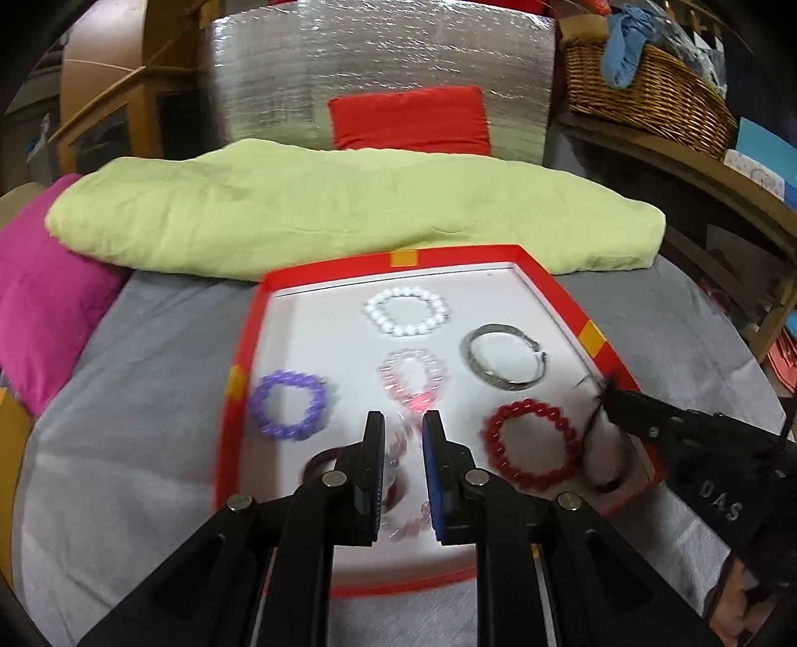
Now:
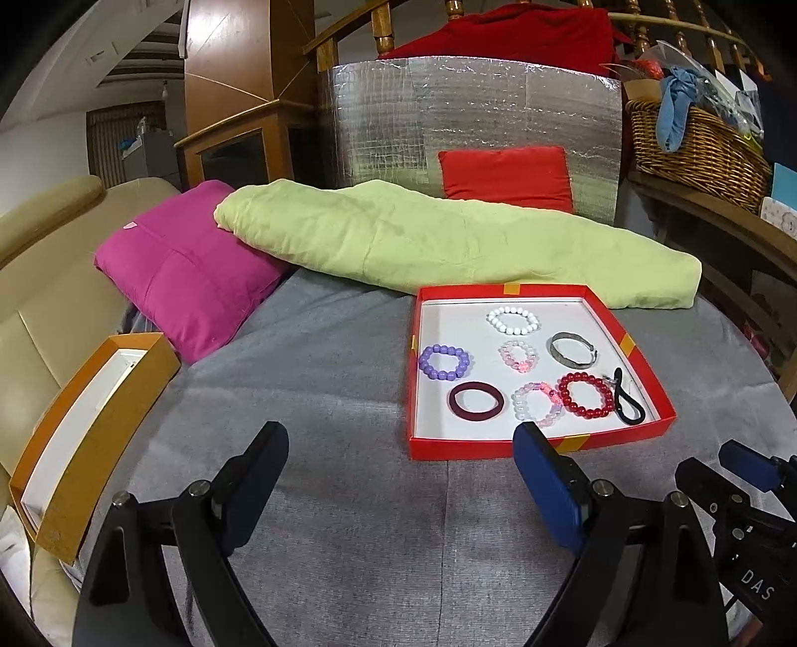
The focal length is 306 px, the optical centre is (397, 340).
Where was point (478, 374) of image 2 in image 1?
[341, 423]
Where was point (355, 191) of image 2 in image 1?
[216, 155]
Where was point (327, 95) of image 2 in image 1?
[204, 54]
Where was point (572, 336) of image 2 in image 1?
[503, 329]
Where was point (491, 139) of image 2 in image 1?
[393, 80]
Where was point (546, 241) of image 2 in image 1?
[457, 186]
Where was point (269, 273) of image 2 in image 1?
[105, 281]
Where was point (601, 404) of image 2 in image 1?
[561, 459]
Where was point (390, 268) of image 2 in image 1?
[224, 251]
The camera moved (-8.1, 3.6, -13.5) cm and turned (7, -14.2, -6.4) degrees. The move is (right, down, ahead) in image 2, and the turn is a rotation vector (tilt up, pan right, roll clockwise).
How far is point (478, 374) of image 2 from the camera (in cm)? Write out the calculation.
Same point in image 1: (341, 423)
Lens distortion: small
Without the rotation = (341, 423) rotated by (-7, 14.2, 6.4) degrees = (405, 460)
Shift in y = 460 − 374 = 86 px
Pixels from centre = 460 − 340 = 120 px
Depth = (focal length × move down − pixels from centre × move ahead) / shift = (306 × 3.6 − 120 × (-13.5)) / 86 = (1101.6 − (-1620)) / 86 = 2721.6 / 86 = 31.6 cm
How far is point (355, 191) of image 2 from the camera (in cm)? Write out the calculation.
Same point in image 1: (216, 155)
Lens distortion: too large to triangulate
Depth by eye ≈ 65.5 cm
